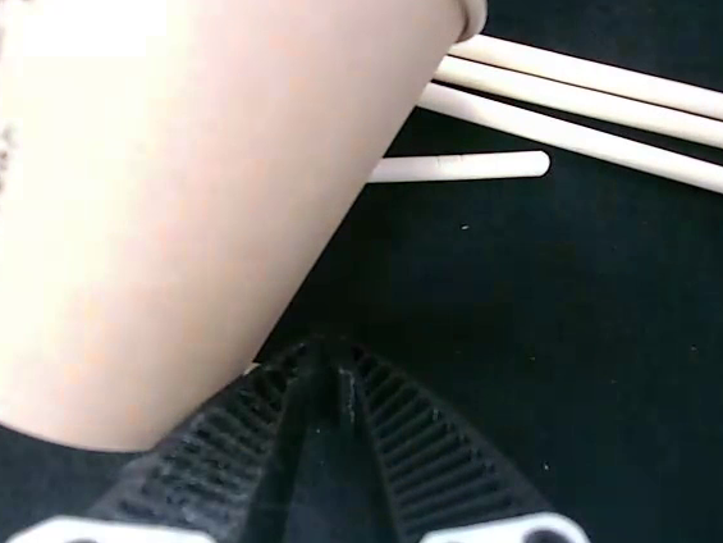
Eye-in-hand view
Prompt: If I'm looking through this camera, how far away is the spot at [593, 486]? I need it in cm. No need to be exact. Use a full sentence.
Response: The spot at [593, 486] appears at a camera distance of 14cm.

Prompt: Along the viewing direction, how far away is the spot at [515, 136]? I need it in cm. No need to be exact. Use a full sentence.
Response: The spot at [515, 136] appears at a camera distance of 14cm.

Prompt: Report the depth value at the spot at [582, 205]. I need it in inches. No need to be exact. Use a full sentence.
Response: The camera sees the spot at [582, 205] at a depth of 6in.

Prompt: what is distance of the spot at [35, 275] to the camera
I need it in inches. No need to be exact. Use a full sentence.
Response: The range from the camera to the spot at [35, 275] is 4in.

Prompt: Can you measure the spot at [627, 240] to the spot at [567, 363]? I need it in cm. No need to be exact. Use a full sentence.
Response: Taking depth into account, the spot at [627, 240] and the spot at [567, 363] are 3cm apart.

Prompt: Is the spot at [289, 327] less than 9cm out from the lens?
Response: no

